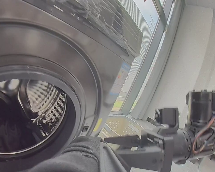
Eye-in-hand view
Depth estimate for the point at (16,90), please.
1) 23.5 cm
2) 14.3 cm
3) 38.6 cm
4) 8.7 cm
3)
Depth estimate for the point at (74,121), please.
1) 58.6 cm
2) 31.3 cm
2)
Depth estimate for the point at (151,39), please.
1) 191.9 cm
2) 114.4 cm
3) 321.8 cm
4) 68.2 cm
1)
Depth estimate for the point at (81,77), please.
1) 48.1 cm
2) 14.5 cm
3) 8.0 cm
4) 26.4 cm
4)
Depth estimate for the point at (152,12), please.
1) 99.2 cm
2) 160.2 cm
2)
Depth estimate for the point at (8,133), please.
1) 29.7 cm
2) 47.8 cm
1)
